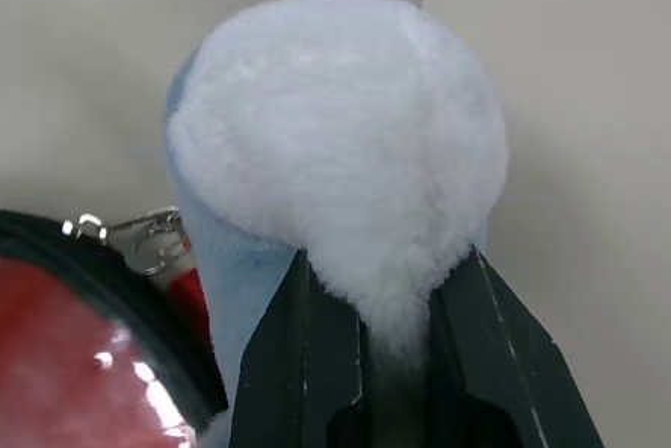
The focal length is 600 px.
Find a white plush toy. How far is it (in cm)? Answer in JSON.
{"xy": [336, 132], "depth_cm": 7.4}
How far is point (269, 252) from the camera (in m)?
0.081
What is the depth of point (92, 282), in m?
0.152
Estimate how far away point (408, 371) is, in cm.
6.9
